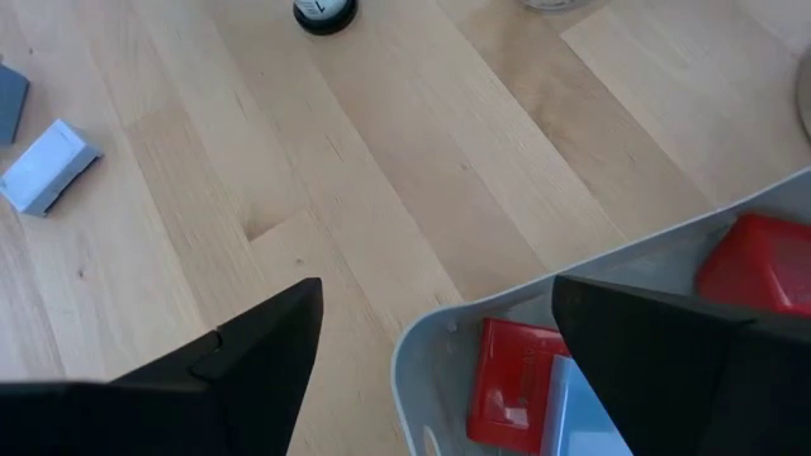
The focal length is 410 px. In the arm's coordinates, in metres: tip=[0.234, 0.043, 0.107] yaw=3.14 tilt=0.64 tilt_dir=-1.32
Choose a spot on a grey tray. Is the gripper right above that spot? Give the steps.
Grey tray: at (532, 310)
Going straight down, the gripper lands at: (455, 307)
Error right in the image ~ 0.037 m
Error up in the image ~ 0.002 m
Image right, in the arm's axes = (cos(yaw), sin(yaw)) = (cos(3.14), sin(3.14)) = (-1.000, 0.002)
Image up, in the arm's axes = (-sin(yaw), cos(yaw)) = (-0.002, -1.000)
Move = error right * image right + error up * image up = 0.037 * (-1.000, 0.002) + 0.002 * (-0.002, -1.000) = (-0.037, -0.002) m
Goal = tip + move = (0.234, 0.043) + (-0.037, -0.002) = (0.197, 0.041) m
Distance to move = sqrt((-0.037)**2 + (-0.002)**2) = 0.037 m
Lined up (within 0.02 m)? 0.037 >= 0.02, so no
